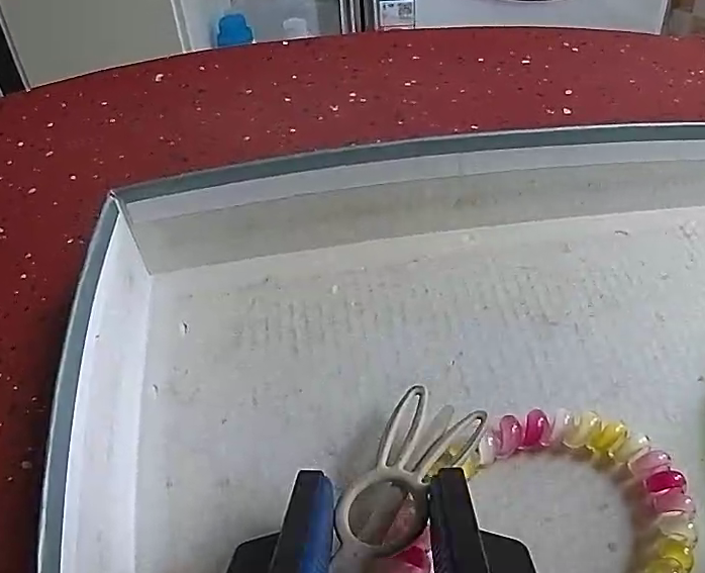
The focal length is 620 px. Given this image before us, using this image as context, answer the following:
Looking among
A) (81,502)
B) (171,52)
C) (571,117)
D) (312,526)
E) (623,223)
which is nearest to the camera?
(312,526)

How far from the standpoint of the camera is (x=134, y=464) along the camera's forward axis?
150mm

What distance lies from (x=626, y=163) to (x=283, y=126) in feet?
0.44

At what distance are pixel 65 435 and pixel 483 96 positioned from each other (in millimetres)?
209

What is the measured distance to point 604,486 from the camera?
13.4 centimetres

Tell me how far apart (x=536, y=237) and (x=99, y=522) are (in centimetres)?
15.0

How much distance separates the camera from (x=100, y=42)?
2.536ft

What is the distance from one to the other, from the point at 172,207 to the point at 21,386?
74 mm

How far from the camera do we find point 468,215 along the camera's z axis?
0.624 ft

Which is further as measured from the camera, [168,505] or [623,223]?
[623,223]

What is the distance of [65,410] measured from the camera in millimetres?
126

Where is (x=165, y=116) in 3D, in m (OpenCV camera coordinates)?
(-0.084, -0.076, 0.263)

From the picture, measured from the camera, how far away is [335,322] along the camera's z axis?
176 millimetres

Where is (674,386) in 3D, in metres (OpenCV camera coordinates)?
(0.087, 0.026, 0.151)

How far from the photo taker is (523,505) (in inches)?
5.26

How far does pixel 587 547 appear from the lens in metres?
0.12

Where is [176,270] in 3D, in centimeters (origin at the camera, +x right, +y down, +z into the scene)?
(-5.6, -0.5, 19.1)

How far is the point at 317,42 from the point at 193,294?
0.16m

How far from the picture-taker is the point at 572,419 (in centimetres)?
14.1

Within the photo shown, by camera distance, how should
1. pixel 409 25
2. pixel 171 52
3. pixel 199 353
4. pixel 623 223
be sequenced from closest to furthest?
pixel 199 353
pixel 623 223
pixel 171 52
pixel 409 25

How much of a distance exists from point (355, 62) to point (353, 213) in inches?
4.91

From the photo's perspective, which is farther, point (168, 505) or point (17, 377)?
point (17, 377)

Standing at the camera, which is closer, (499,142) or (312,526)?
(312,526)
